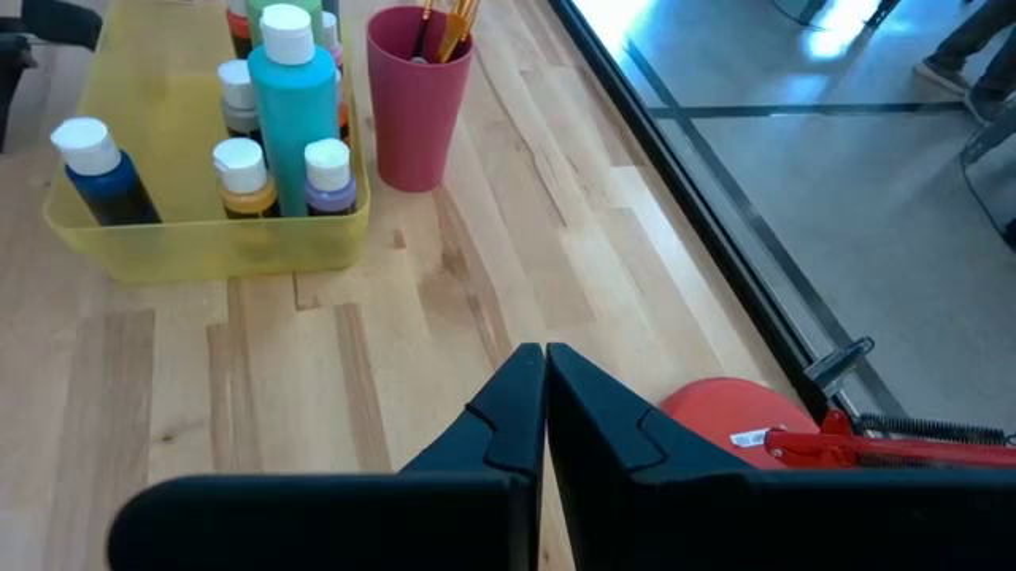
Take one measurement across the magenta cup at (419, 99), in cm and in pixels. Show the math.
Actual size ≈ 6.9 cm
Opposite edges: (372, 99), (462, 99)
Size in pixels = 462 − 372 = 90 px
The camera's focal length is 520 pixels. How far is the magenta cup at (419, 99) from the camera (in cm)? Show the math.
Distance from the camera = focal length × actual size / size in pixels = 520 × 6.9 / 90 = 39.9 cm
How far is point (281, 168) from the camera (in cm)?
33.9
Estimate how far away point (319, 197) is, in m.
0.330
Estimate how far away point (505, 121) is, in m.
0.531
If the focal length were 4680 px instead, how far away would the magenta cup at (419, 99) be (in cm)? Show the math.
Distance from the camera = focal length × actual size / size in pixels = 4680 × 6.9 / 90 = 358.8 cm
